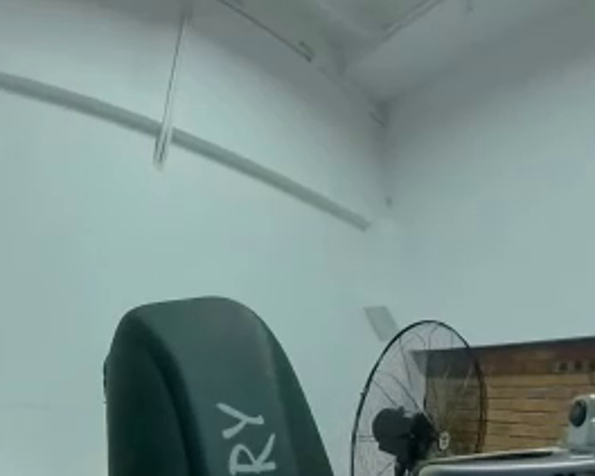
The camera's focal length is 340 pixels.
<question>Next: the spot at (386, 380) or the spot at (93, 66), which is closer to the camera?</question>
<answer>spot at (93, 66)</answer>
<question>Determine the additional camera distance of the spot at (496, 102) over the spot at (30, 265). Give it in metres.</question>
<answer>1.05</answer>
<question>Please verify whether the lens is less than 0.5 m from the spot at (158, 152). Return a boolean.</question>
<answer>false</answer>
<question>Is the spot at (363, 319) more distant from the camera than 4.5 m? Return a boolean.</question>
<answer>false</answer>
